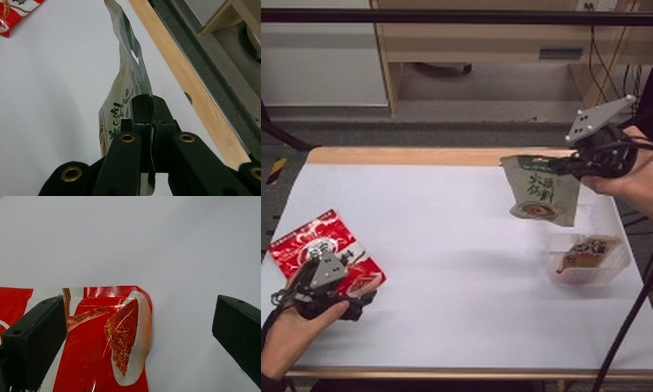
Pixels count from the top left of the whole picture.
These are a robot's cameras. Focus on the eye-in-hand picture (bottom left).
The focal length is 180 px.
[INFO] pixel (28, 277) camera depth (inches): 7.6
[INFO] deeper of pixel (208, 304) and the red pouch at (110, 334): pixel (208, 304)
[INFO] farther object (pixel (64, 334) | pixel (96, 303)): pixel (96, 303)
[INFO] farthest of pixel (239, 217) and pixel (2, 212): pixel (2, 212)
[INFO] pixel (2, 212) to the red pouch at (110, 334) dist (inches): 11.4
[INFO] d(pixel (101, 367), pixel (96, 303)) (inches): 2.1
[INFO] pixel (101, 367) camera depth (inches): 4.7
